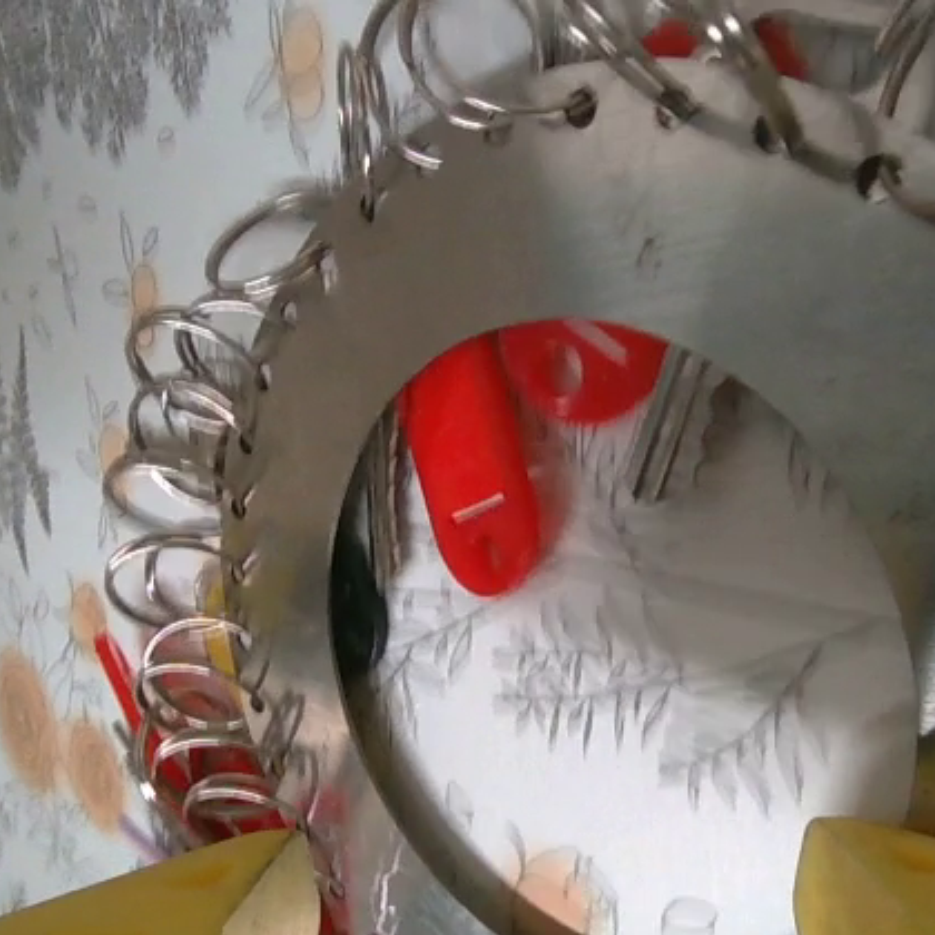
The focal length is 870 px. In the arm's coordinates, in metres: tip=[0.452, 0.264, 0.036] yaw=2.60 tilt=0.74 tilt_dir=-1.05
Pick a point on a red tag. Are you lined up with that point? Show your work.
Red tag: at (582, 372)
Where the gripper would land, going straight down: (663, 801)
Offset right in the picture: about -0.008 m
Offset up in the picture: about 0.054 m
Picture right, in the arm's axes = (cos(yaw), sin(yaw)) = (cos(2.60), sin(2.60)) = (-0.857, 0.516)
Picture up, in the arm's axes = (-sin(yaw), cos(yaw)) = (-0.516, -0.857)
Move = offset right * picture right + offset up * picture up = -0.008 * (-0.857, 0.516) + 0.054 * (-0.516, -0.857) = (-0.021, -0.050) m
New position = tip + move = (0.452, 0.264) + (-0.021, -0.050) = (0.431, 0.214) m
Distance to move = sqrt((-0.021)^2 + (-0.050)^2) = 0.054 m
Lined up (within 0.02 m)? 0.054 >= 0.02, so no
